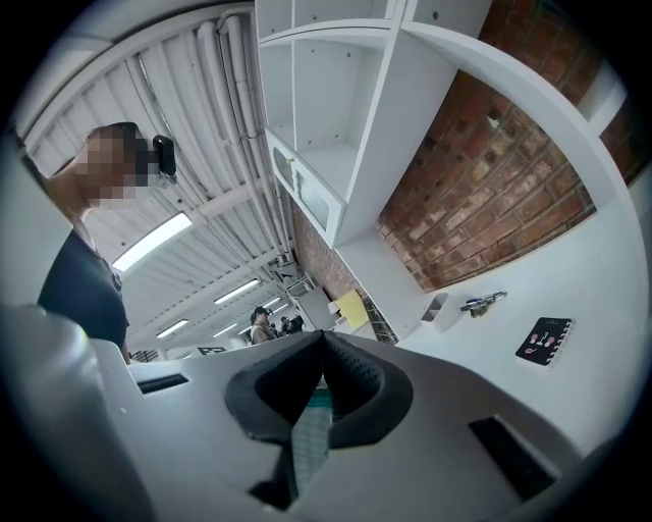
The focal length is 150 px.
Work out which of pixel x=207, y=336 and pixel x=286, y=201 is closer to the camera. Answer: pixel x=286, y=201
What is the depth value of pixel x=324, y=213 in meters? No need to be exact. Answer: 0.6
Based on this photo, what's the distance between pixel x=219, y=256 and pixel x=234, y=270 in meters? No need to be exact. Answer: 0.7
